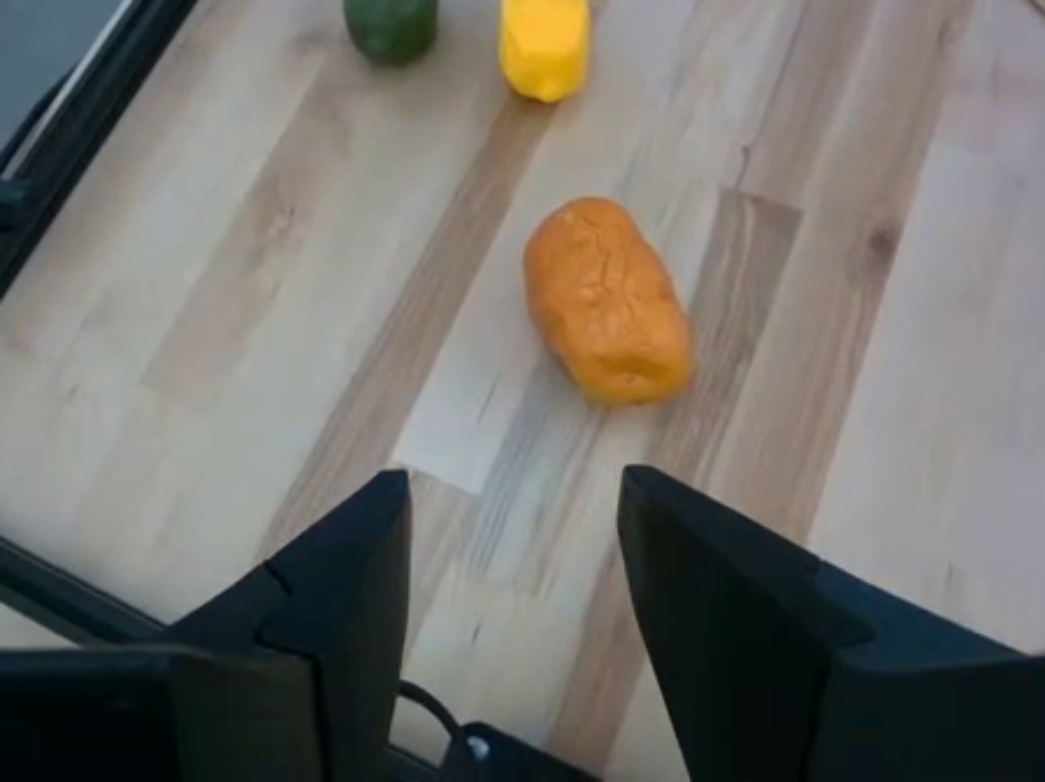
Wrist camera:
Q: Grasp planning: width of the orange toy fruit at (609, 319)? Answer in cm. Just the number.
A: 5
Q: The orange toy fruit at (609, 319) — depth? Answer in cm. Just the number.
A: 30
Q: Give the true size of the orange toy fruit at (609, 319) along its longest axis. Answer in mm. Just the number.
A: 89
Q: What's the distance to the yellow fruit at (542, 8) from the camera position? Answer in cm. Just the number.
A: 36
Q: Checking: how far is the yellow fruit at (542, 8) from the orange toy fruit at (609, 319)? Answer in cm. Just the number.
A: 17
